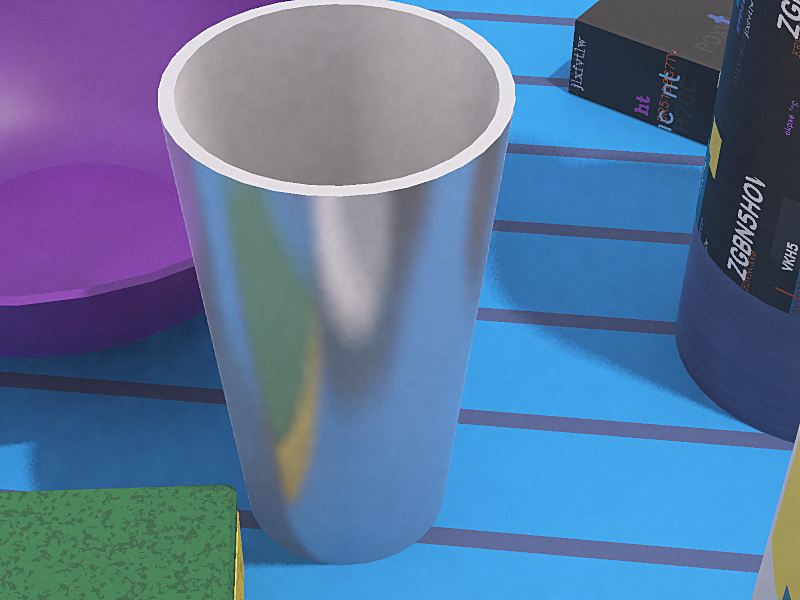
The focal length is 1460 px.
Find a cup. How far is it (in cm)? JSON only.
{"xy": [340, 266], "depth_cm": 26.5}
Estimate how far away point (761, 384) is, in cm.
36.0
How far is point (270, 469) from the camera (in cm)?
31.8
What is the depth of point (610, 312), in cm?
40.2
